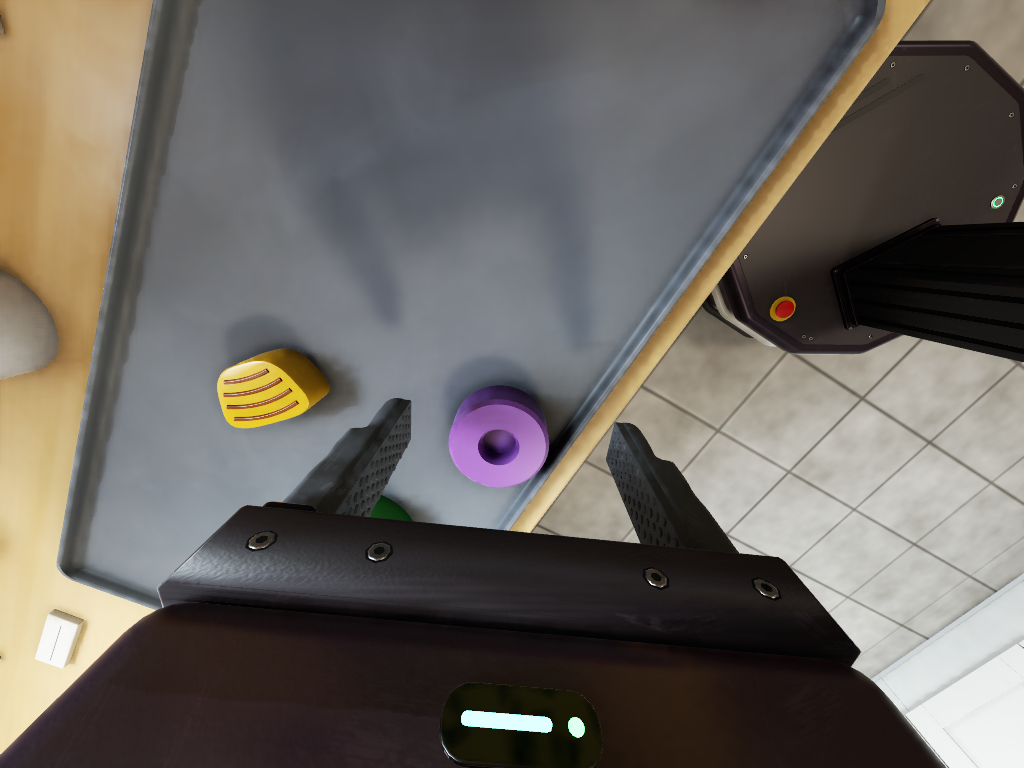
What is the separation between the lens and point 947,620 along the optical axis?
136.5 cm

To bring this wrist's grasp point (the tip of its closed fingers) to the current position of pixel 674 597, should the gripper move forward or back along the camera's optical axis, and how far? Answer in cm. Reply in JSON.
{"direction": "back", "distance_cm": 9.9}

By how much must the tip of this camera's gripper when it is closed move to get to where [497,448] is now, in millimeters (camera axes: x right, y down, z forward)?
(-8, 16, 43)

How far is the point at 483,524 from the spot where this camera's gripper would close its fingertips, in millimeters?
108

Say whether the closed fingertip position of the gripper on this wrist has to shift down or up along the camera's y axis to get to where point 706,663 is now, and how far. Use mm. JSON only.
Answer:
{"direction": "down", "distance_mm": 20}

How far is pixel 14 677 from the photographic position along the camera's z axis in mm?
310

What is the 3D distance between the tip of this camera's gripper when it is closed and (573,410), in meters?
0.061

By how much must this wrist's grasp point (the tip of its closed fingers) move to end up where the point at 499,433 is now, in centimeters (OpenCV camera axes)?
(-0.7, 0.7, 4.0)

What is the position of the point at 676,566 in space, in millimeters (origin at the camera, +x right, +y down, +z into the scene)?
(32, 35, 70)

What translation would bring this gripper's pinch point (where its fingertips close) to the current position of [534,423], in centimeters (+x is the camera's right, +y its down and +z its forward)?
(1.2, 0.0, 2.6)

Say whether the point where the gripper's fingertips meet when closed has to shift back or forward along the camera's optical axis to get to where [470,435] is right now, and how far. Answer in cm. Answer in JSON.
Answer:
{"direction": "forward", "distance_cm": 2.9}

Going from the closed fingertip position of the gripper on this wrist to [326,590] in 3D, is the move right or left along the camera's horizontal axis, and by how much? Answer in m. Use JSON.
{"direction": "left", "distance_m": 0.029}

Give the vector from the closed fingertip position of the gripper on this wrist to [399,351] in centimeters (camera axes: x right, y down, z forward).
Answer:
(-6.1, -3.9, 3.7)

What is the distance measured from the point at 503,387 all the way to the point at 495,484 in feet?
0.177

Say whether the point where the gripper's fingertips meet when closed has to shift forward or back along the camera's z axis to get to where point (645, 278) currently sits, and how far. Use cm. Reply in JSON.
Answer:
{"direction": "forward", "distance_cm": 2.2}

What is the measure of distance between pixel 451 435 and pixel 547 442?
51 mm

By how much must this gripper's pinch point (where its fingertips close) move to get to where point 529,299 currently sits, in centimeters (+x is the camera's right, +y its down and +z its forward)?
(0.9, -6.5, 2.7)

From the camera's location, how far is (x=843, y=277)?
26.35 inches

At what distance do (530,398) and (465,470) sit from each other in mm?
53

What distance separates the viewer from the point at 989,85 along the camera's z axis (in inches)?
22.80
